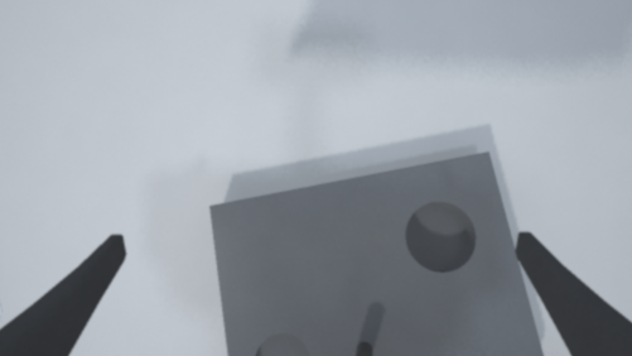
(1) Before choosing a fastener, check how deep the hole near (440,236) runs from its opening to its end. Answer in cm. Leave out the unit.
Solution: 1.7
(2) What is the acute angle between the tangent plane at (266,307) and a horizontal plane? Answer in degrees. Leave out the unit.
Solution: 0
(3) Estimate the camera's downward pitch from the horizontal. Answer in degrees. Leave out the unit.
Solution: 80
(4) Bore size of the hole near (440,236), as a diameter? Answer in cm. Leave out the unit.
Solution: 2.9
